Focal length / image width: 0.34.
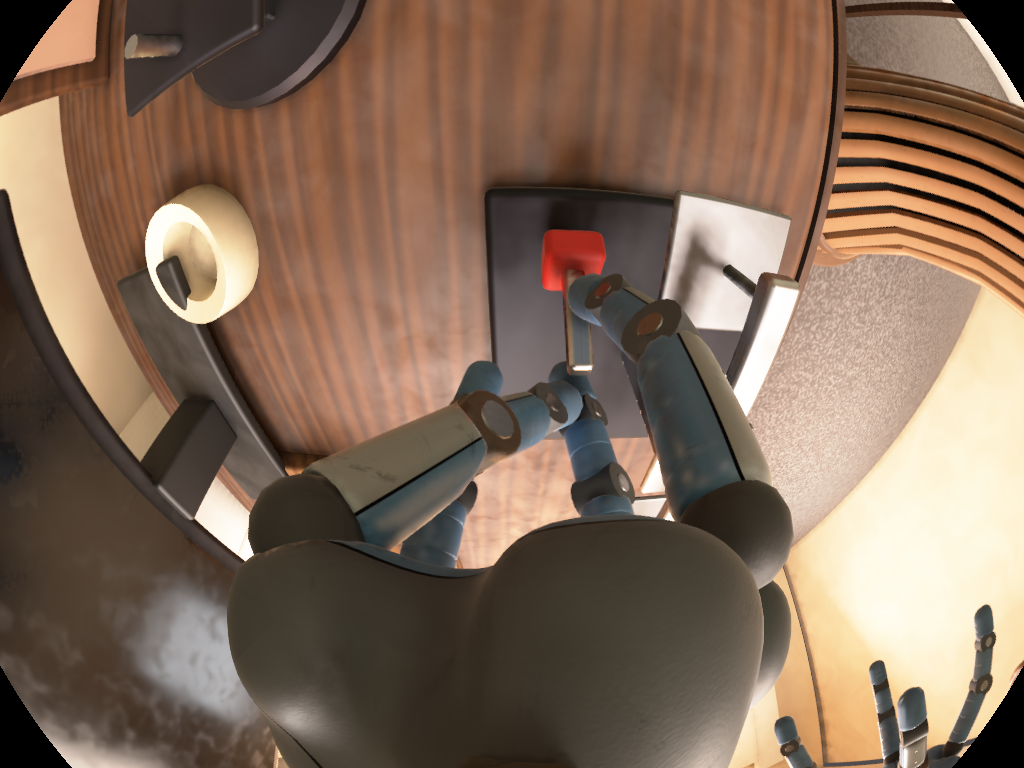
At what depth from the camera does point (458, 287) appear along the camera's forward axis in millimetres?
242

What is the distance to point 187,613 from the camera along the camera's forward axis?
18.3 centimetres

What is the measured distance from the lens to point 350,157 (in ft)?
0.583

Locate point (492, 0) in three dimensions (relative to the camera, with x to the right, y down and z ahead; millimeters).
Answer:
(-11, -219, 114)

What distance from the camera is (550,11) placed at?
119 millimetres

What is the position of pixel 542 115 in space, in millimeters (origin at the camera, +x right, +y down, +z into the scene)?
(18, -158, 165)

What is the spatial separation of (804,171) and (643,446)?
30.3 cm

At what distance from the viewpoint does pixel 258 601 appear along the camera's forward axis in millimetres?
33

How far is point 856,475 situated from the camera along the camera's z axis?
6.152 feet

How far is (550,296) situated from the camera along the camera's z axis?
0.752ft

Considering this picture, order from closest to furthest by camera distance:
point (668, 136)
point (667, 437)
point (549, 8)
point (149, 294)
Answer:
point (667, 437) < point (549, 8) < point (668, 136) < point (149, 294)

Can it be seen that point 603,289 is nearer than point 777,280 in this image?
No

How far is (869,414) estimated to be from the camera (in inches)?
55.10

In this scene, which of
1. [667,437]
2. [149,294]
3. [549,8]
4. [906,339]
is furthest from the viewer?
[906,339]

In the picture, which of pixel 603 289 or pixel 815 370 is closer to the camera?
pixel 603 289

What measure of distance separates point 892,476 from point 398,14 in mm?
3645

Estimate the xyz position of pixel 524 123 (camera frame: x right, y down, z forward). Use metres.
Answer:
(0.007, -0.154, 0.169)

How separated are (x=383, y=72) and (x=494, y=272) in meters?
0.153

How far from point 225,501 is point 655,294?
2.465 feet

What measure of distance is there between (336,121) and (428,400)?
24.0 cm

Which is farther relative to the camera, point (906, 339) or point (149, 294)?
point (906, 339)

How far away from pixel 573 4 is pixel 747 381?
0.730ft

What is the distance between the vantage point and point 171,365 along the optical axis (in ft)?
0.801
